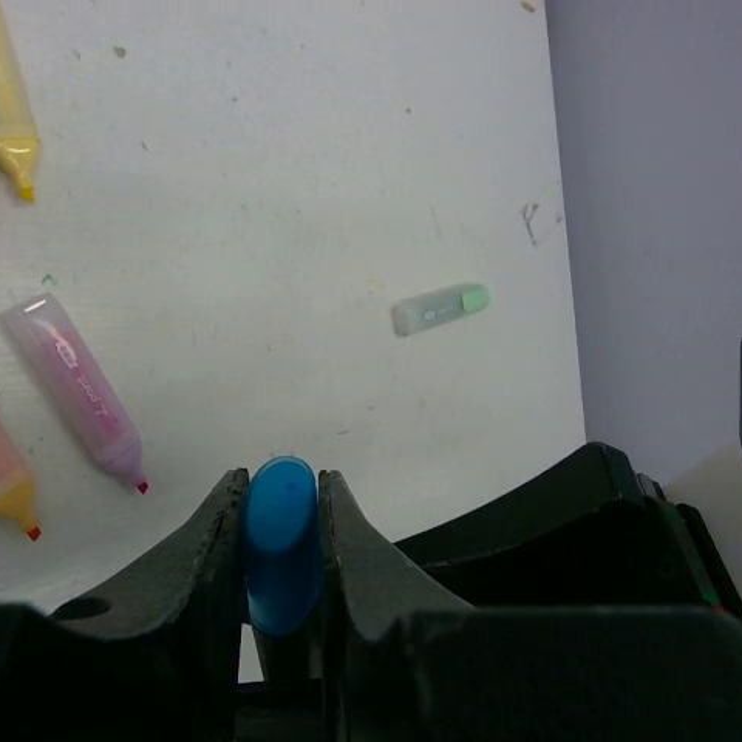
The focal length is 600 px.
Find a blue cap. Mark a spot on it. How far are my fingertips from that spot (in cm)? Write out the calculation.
Where the fingertips would meet: at (291, 475), depth ≈ 14.8 cm
Blue cap: at (282, 493), depth ≈ 12.7 cm
Ahead = object depth - fingertip depth = 12.7 - 14.8 = -2.1 cm
Right of the fingertips ≈ -0.1 cm
Down from the fingertips ≈ 0.0 cm
Distance = sqrt(ahead^2 + right^2 + down^2) = sqrt((-2.1)^2 + (-0.1)^2 + 0.0^2) = 2.1 cm
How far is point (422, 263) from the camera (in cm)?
47.7
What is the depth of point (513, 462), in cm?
56.6
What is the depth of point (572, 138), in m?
0.71
